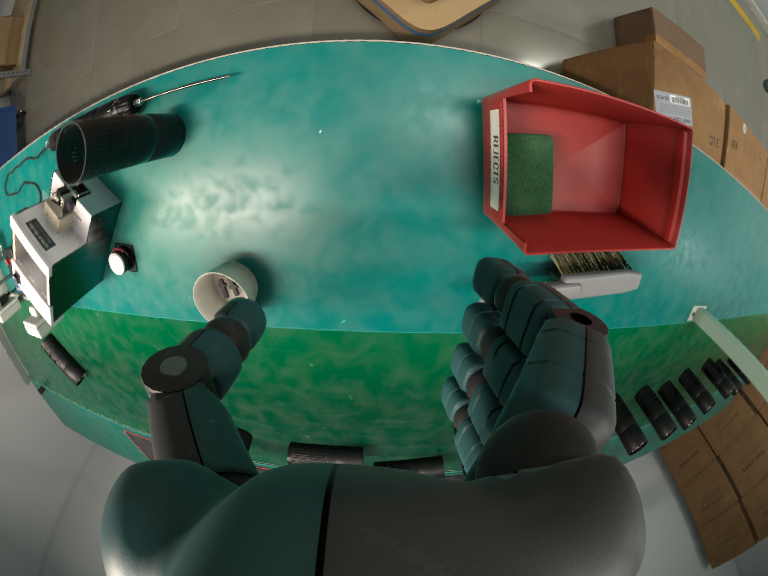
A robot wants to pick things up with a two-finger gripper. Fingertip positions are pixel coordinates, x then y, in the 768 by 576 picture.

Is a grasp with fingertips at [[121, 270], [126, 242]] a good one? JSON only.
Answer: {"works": true}

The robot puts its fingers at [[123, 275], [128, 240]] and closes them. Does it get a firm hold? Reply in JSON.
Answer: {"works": true}

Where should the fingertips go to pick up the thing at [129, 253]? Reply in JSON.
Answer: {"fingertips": [[123, 278], [127, 235]]}

